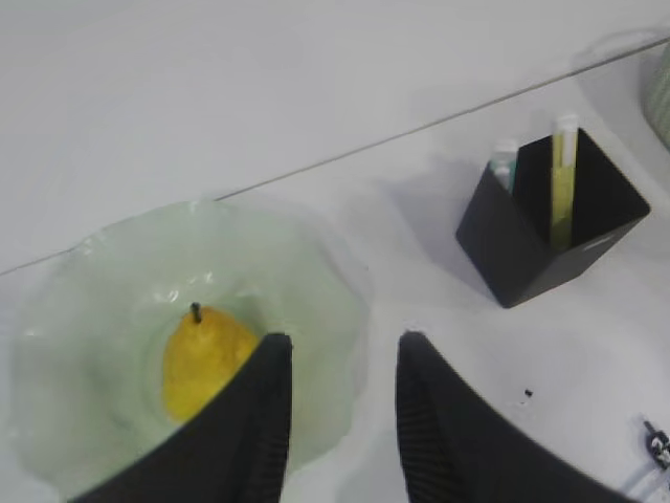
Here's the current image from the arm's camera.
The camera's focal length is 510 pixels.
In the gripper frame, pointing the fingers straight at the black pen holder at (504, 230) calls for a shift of 4 inches to the right and 2 inches down.
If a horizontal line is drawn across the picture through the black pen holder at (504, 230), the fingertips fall below it.
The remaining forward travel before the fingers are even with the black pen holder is 9 inches.
